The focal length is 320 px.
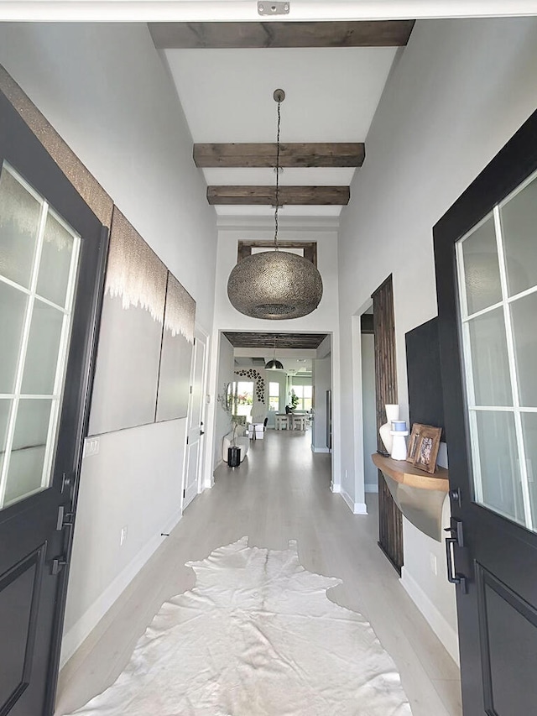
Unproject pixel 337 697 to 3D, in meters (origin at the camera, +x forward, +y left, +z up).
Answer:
(1.47, -0.32, -1.57)

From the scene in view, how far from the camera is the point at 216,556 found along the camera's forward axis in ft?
9.07

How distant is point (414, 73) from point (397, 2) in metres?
2.45

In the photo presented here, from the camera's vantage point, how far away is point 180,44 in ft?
9.07

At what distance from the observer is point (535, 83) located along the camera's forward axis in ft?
4.21

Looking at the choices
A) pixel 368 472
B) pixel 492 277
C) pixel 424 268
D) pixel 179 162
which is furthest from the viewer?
pixel 368 472

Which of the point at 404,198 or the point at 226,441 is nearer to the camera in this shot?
the point at 404,198

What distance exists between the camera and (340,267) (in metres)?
5.27

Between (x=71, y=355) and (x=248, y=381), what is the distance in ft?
39.4

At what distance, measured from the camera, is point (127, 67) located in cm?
224

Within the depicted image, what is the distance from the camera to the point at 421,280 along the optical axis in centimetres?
230

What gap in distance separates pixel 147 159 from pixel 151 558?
3392 mm

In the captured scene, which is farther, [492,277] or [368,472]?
[368,472]

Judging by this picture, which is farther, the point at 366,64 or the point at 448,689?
the point at 366,64

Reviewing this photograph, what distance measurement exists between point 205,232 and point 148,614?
4.47 meters

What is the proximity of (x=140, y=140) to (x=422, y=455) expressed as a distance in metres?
3.07

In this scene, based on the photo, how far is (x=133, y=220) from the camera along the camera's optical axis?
2408 millimetres

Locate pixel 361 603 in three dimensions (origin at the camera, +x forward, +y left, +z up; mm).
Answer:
(2186, -641, -1699)

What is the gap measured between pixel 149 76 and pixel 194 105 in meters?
1.01

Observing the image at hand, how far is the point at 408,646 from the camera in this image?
5.92ft

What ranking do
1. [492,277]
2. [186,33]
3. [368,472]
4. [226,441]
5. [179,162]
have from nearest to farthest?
1. [492,277]
2. [186,33]
3. [179,162]
4. [368,472]
5. [226,441]

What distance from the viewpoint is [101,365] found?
6.31 feet

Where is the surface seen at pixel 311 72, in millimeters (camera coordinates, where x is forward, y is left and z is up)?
(3092, -422, 2789)
